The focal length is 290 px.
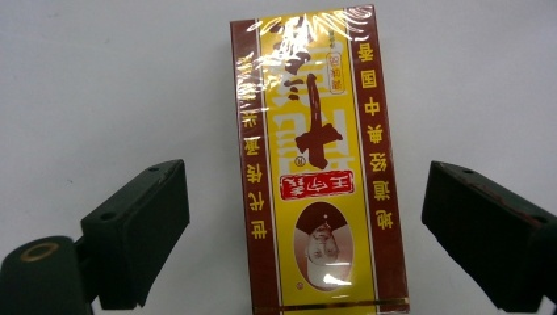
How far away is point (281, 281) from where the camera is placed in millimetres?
110

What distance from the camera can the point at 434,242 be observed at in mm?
131

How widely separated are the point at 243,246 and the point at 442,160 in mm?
101

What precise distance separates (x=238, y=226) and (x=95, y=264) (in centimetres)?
7.8

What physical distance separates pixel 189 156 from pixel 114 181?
4.0 cm

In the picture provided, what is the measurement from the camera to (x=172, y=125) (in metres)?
0.142

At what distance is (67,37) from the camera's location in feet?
0.491

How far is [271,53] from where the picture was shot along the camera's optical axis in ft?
0.386

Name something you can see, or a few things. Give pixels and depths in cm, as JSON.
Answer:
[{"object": "box", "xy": [318, 163], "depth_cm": 11.3}]

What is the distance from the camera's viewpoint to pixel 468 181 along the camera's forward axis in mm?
78

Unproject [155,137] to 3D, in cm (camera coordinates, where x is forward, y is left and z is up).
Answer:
(14.3, 6.2, 1.0)

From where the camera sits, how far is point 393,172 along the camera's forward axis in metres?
0.110

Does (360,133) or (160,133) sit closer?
(360,133)

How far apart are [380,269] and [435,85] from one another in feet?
0.292

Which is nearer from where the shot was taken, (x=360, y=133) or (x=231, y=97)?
(x=360, y=133)

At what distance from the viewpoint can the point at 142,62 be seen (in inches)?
5.74

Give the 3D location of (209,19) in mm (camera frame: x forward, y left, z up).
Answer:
(145, 35, 71)

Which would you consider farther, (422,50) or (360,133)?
(422,50)
